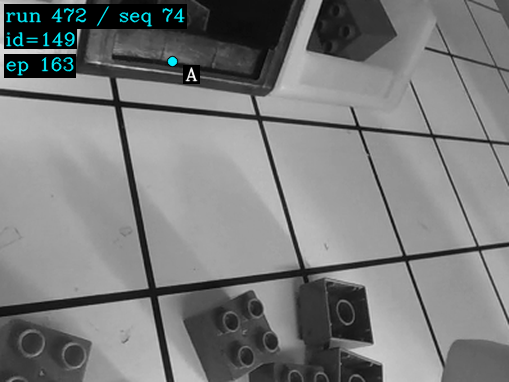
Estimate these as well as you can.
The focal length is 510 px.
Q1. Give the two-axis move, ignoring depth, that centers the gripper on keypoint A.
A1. Adjust 0.007 m to the left and 0.012 m up.

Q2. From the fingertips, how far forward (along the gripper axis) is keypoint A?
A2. Approximately 0.184 m.

